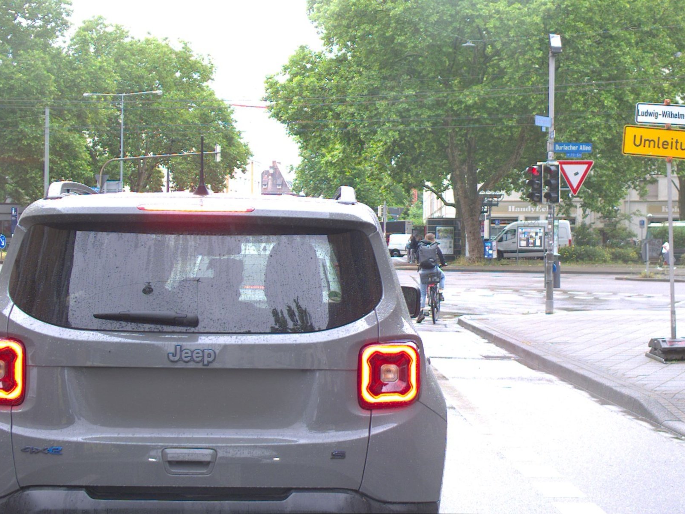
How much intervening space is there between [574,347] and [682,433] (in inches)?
309

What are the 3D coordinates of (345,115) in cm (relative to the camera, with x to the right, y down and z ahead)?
(16, -758, 7904)

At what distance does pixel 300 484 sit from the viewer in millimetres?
4756

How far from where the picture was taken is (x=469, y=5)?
71605mm

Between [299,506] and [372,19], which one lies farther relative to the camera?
[372,19]

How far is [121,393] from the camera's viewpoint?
4.74 metres

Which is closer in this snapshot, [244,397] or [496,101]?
[244,397]

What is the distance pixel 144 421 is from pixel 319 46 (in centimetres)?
7472

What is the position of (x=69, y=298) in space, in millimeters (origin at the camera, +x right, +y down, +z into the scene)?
(-907, 138, 4882)

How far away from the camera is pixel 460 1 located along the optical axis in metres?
71.9

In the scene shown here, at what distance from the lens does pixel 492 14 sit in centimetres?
7061

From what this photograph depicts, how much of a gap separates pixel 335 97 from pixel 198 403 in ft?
233

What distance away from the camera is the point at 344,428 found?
481 cm

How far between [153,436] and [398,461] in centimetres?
81

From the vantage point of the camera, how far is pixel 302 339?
15.9ft

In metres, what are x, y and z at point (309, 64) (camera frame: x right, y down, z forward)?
(-1.74, -10.04, 77.26)

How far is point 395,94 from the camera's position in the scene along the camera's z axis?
237 ft

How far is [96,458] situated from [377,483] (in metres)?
0.91

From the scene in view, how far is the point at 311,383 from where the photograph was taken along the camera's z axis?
4793 millimetres

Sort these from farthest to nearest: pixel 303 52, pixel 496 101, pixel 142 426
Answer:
pixel 303 52, pixel 496 101, pixel 142 426

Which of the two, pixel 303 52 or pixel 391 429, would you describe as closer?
pixel 391 429

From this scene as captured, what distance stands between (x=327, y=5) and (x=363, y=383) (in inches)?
2840

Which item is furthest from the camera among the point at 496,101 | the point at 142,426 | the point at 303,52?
the point at 303,52
